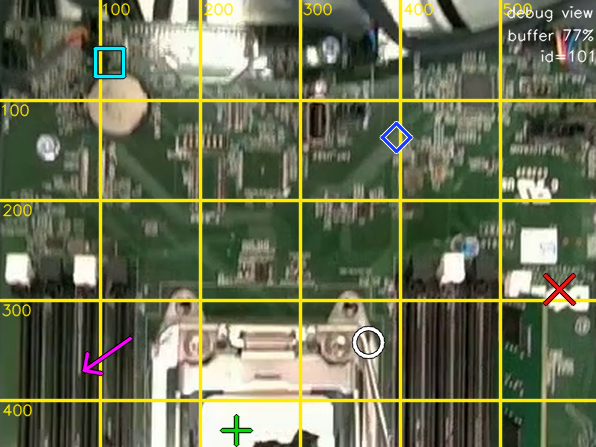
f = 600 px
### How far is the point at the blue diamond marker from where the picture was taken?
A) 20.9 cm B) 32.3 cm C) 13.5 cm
A)

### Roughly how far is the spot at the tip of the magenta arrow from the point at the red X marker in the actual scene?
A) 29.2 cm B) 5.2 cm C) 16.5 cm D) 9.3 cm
C)

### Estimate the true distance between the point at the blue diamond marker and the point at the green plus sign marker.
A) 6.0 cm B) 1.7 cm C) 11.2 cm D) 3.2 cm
C)

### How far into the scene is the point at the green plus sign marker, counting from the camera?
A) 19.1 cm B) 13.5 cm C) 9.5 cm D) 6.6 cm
A)

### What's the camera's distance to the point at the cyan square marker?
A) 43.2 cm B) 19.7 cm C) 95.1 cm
B)

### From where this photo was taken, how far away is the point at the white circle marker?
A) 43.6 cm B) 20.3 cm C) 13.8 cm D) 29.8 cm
B)

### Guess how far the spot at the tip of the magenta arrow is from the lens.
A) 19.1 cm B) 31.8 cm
A)

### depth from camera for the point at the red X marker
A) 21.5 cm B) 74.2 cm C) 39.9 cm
A)

